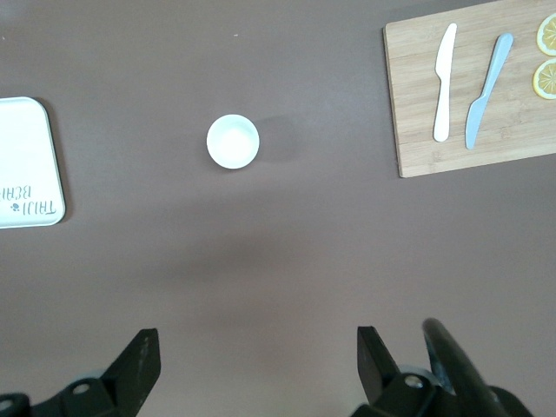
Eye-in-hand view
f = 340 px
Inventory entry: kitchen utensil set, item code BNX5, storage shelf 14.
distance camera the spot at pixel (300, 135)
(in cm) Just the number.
55.4
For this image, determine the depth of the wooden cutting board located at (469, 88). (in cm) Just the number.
51.6
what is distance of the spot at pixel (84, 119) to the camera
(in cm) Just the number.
56.5
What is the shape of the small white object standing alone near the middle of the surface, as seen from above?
The small white object appears round.
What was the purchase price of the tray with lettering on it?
The price of the tray cannot be determined from the photo.
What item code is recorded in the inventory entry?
BNX5
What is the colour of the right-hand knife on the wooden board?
Light blue
